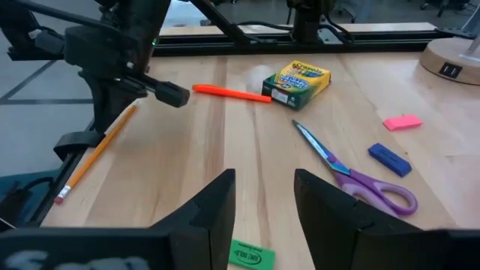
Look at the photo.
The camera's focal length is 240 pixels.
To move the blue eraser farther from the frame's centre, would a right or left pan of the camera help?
left
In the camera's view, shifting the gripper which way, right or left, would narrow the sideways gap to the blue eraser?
right
